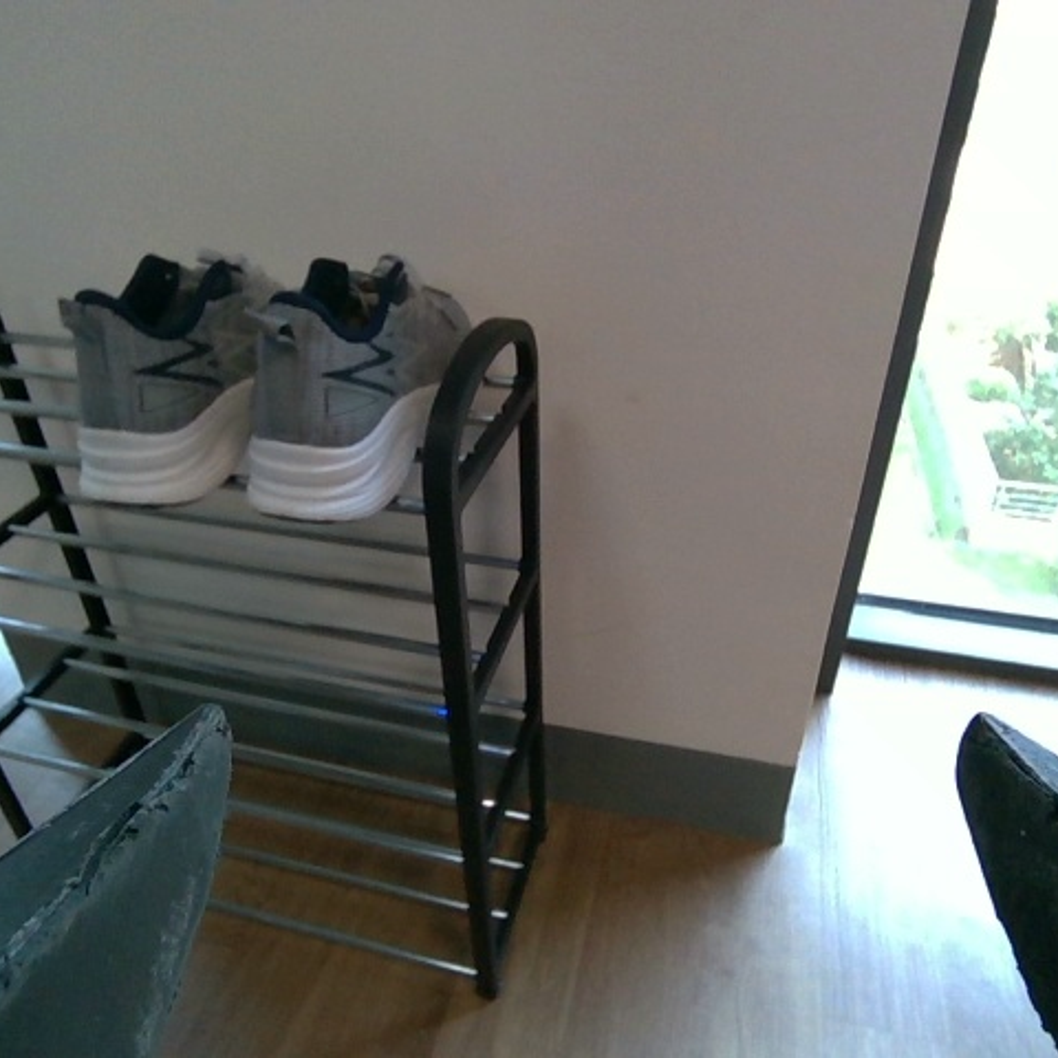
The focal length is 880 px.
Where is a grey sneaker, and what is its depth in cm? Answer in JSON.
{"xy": [358, 347], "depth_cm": 45.2}
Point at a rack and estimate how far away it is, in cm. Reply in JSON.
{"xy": [358, 814], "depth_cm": 94.7}
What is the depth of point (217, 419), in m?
0.499
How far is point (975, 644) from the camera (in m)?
1.140
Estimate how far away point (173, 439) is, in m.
0.485
